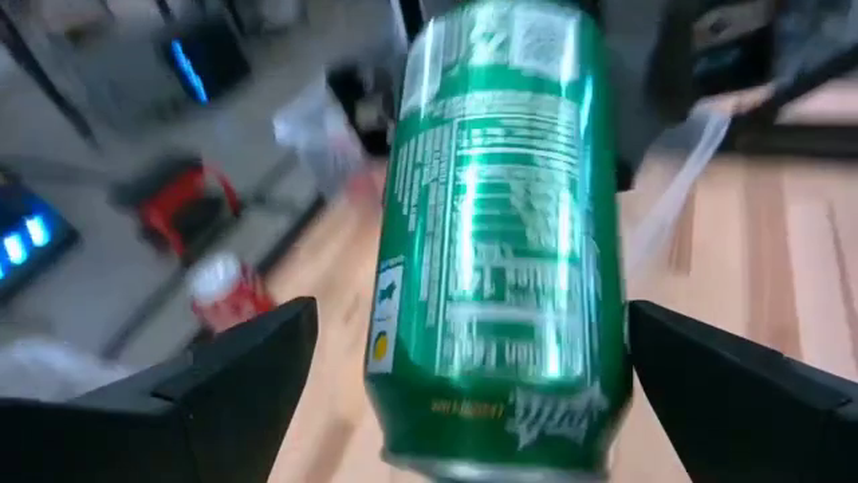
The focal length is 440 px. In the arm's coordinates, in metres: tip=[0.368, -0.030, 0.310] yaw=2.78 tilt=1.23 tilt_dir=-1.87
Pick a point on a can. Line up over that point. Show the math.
Can: at (503, 242)
Spot straight below the gripper: (473, 321)
Offset right in the image ≈ 0.010 m
Offset up in the image ≈ -0.003 m
Image right, in the arm's axes = (cos(yaw), sin(yaw)) = (cos(2.78), sin(2.78)) = (-0.935, 0.354)
Image up, in the arm's axes = (-sin(yaw), cos(yaw)) = (-0.354, -0.935)
Move = offset right · image right + offset up · image up = 0.010 · (-0.935, 0.354) + (-0.003) · (-0.354, -0.935) = (-0.008, 0.006) m
Goal = tip + move = (0.368, -0.030) + (-0.008, 0.006) = (0.360, -0.024) m
Distance to move = √((-0.008)² + 0.006²) = 0.010 m
Lined up to begin with (within 0.02 m)? 0.010 < 0.02, so yes
